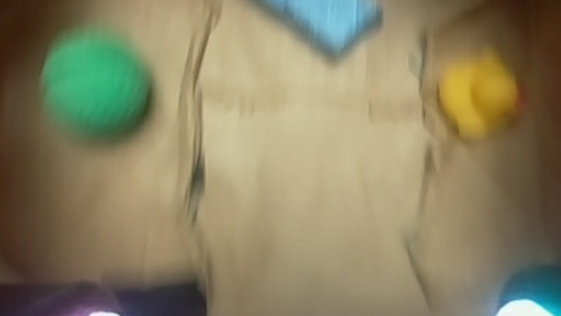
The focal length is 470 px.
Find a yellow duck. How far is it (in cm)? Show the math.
Position in the image: (478, 89)
Edge pixels: (444, 113), (514, 77)
Size in pixels = sqrt((514 - 444)^2 + (113 - 77)^2) = 79 px
True size ≈ 3.1 cm
Distance = focal length * true size / size in pixels = 470 * 3.1 / 79 = 18.4 cm
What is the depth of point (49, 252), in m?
0.198
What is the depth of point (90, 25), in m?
0.206
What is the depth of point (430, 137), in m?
0.208
